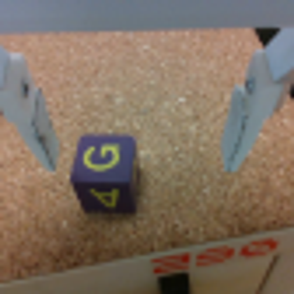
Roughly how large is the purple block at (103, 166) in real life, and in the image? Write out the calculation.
True size: about 4.4 cm
Edge pixels: (103, 138), (103, 211)
Apparent size = 211 - 138 = 73 px
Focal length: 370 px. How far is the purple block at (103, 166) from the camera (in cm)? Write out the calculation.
Depth = focal length * true size / apparent size = 370 * 4.4 / 73 = 22.3 cm
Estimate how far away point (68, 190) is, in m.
0.243
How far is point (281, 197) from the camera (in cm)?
22.7
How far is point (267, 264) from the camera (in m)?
0.265
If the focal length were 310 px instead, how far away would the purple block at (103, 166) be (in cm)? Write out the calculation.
Depth = focal length * true size / apparent size = 310 * 4.4 / 73 = 18.7 cm
